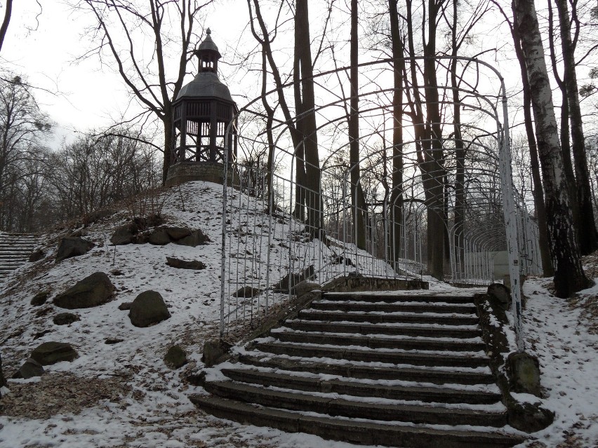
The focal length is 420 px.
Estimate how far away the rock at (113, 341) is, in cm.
655.9
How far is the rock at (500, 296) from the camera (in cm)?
536.3
